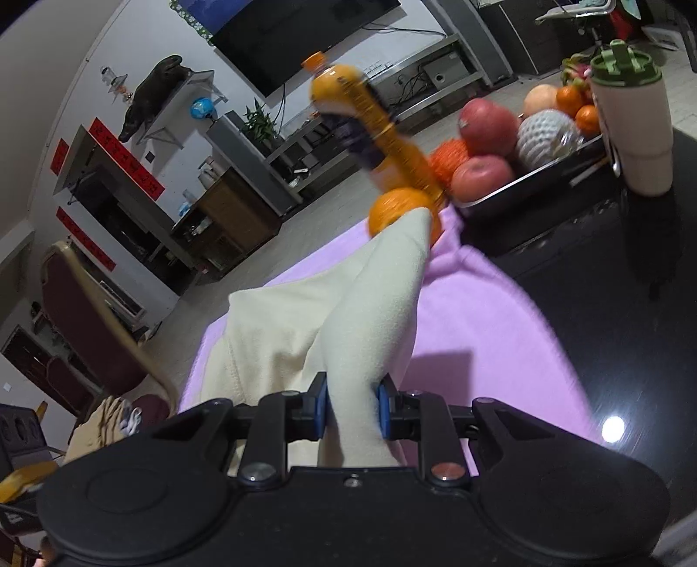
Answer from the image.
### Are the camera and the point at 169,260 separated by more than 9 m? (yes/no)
No.

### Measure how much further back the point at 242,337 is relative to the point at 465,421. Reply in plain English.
It's 0.09 m deeper.

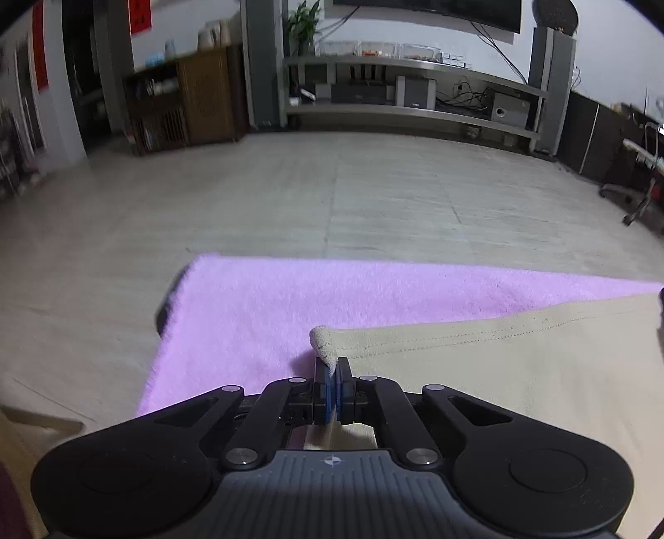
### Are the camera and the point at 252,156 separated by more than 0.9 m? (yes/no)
Yes.

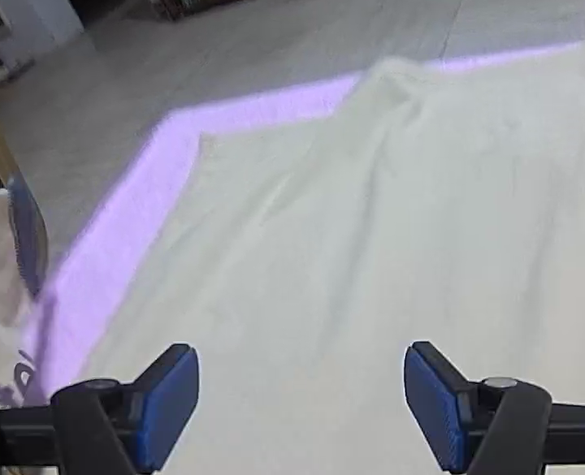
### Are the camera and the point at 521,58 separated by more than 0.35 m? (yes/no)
Yes.

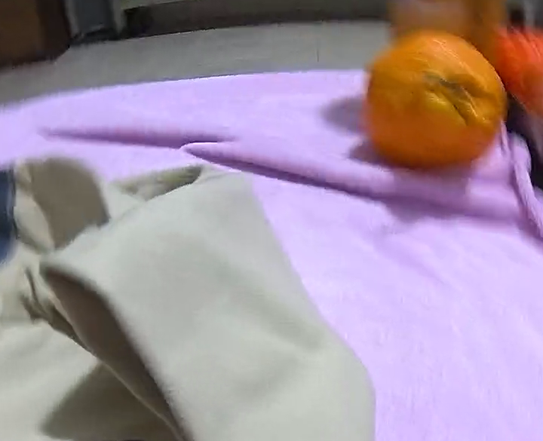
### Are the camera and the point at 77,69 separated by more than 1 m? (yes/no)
Yes.

